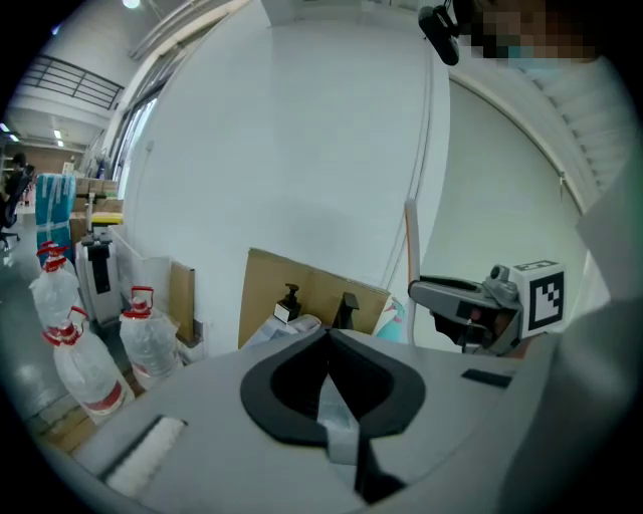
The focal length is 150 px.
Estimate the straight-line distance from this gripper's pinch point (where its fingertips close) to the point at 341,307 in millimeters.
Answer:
401

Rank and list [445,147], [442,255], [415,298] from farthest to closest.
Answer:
[442,255], [445,147], [415,298]

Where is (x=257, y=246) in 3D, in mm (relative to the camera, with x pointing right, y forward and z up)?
(-285, 633, 38)

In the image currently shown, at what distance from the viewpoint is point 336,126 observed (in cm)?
53.5

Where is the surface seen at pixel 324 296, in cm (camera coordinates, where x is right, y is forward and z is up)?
(0.5, 59.6, -16.7)

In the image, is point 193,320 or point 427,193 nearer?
point 427,193

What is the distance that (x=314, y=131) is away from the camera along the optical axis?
0.547 m

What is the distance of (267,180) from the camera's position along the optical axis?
59.6cm

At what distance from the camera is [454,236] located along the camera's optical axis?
0.659m

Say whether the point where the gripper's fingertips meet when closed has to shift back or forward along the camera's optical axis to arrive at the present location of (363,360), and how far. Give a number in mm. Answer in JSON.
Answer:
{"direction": "back", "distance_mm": 42}

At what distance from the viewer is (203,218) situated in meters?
0.658

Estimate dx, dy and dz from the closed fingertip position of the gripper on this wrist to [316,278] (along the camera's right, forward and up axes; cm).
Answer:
(-3.1, 48.4, -4.0)

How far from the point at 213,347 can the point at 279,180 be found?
1.066 meters

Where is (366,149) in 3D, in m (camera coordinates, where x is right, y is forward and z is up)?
(0.177, 0.535, 0.435)

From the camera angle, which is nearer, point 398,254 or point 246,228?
point 398,254

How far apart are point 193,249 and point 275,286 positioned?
0.544m

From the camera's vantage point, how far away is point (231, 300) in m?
0.687

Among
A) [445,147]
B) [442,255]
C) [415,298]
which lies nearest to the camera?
[415,298]

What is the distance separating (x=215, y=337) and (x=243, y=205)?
2.618 feet

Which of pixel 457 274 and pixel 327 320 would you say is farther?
pixel 457 274

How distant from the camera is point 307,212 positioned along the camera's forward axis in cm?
59.2

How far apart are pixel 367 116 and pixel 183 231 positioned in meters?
1.115

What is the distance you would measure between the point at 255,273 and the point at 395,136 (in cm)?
85.3

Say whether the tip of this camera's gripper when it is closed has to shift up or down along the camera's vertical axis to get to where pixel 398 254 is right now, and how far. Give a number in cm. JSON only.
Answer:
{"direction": "up", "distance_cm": 5.6}

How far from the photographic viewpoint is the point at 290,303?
52.5 cm

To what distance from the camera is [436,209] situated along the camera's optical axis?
51.2 cm

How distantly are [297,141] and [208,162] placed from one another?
506 millimetres
